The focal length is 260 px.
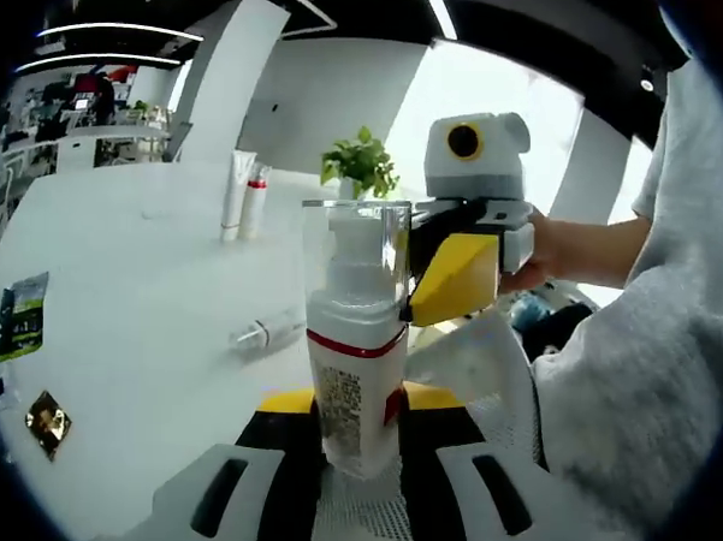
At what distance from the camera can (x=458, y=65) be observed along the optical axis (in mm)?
1891

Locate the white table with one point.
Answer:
[129, 283]

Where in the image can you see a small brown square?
(45,421)

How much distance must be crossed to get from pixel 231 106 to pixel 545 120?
3.32m

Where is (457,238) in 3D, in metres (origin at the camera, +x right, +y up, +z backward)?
(0.037, 0.012, -0.093)

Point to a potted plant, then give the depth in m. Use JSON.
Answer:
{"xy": [363, 167], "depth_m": 1.084}

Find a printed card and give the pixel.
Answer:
(21, 316)

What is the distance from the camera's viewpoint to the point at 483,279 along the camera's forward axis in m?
0.09

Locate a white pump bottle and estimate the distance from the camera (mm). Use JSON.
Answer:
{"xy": [355, 385], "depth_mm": 78}

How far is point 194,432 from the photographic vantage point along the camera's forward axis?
0.16 m

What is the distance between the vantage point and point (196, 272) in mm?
351

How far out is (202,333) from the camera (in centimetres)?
26.3

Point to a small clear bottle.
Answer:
[265, 333]

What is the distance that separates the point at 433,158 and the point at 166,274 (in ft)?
1.29

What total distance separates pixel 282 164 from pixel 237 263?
117.04 inches

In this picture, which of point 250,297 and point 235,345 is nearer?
point 235,345

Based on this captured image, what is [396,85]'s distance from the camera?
2.19m

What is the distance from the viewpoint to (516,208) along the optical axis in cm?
13.5

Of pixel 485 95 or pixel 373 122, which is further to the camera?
pixel 373 122

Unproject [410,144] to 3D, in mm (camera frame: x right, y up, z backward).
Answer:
(501, 1279, -2343)

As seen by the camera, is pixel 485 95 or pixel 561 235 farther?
pixel 485 95

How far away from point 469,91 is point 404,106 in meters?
0.72

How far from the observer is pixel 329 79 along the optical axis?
96.13 inches
